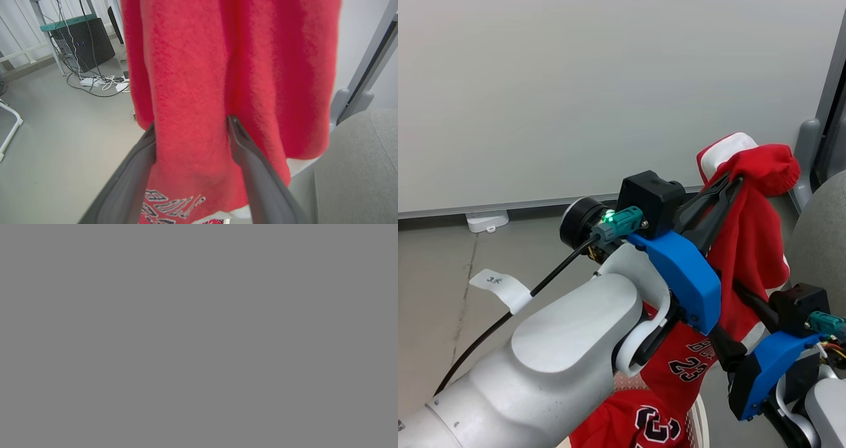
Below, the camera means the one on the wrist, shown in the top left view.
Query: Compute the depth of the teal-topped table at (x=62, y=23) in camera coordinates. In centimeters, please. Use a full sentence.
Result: Seen from the camera, the teal-topped table at (x=62, y=23) lies at a depth of 129.8 centimeters.
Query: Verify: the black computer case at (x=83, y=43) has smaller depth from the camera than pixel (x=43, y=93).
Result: no
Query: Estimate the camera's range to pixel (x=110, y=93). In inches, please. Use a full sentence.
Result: Pixel (x=110, y=93) appears at a camera distance of 47.2 inches.
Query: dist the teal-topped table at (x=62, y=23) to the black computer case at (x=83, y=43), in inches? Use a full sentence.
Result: The black computer case at (x=83, y=43) lies at a distance from the teal-topped table at (x=62, y=23) of about 13.0 inches.
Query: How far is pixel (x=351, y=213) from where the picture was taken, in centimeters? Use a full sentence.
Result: The camera is separated from pixel (x=351, y=213) by 24.8 centimeters.
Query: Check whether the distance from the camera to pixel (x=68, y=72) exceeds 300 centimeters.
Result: no
